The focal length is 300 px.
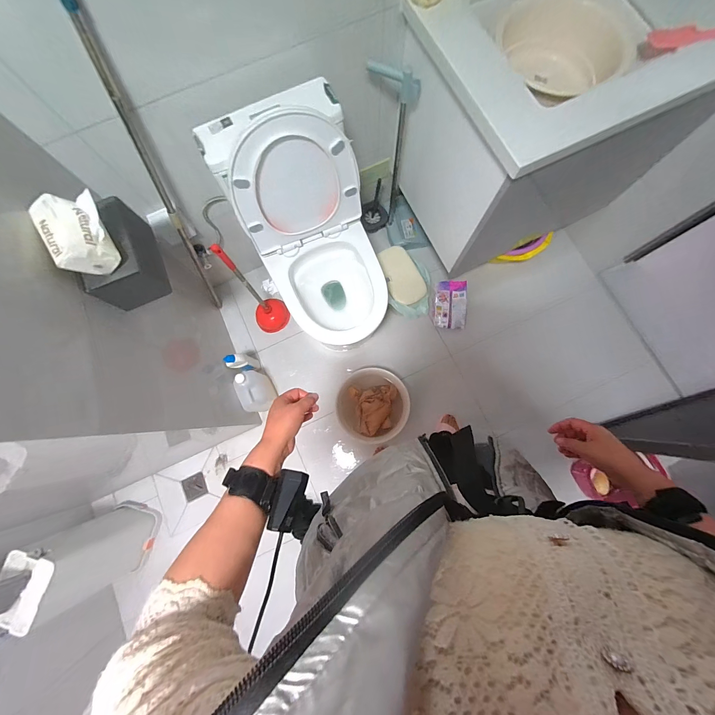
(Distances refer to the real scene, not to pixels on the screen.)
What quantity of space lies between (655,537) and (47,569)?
1.37 m

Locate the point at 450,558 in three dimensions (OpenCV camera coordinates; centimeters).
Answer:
(5.7, 12.3, 18.7)

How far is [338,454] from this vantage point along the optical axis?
137.1 cm

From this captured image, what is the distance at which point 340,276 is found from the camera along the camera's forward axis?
1232mm

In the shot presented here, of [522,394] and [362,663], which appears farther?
[522,394]

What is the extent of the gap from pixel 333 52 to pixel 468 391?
1274 millimetres

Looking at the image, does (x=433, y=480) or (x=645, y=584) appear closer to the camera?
(x=645, y=584)

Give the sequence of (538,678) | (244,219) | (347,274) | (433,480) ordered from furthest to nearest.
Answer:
(347,274), (244,219), (433,480), (538,678)

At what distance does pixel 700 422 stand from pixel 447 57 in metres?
1.83

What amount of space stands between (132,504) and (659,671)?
5.525 feet

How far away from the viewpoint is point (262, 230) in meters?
0.95

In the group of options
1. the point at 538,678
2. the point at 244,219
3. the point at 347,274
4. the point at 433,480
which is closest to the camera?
the point at 538,678

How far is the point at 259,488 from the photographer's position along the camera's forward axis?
375mm

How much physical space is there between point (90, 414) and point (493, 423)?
154.4 centimetres

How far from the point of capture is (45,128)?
687 millimetres

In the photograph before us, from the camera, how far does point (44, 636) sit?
3.136ft

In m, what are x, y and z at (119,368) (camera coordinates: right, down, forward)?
(-0.897, 0.043, 1.146)

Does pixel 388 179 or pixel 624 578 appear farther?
pixel 388 179

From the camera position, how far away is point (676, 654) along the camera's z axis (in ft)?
0.49

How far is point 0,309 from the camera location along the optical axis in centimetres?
90.8

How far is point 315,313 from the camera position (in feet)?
4.00

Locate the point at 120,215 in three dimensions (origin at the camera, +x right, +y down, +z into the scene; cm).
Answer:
(-53.6, -32.2, 69.0)

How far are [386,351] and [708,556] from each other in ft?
4.29
